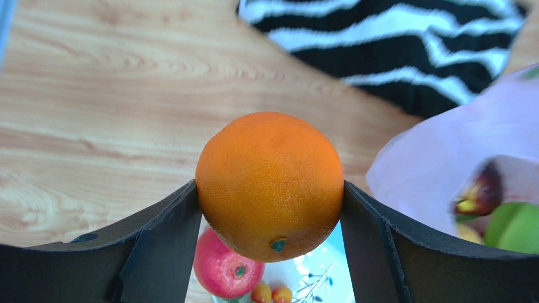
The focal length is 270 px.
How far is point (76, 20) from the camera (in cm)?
34.7
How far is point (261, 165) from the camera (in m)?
0.11
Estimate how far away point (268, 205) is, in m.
0.11
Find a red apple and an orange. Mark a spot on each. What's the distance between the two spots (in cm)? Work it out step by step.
Red apple: at (229, 274), depth ≈ 26.1 cm
Orange: at (270, 179), depth ≈ 11.0 cm
Gap across the image ≈ 11.3 cm
Depth gap = 26.1 - 11.0 = 15.1 cm
Total distance = √(gap across the image² + depth gap²) = √(11.3² + 15.1²) = 18.9 cm
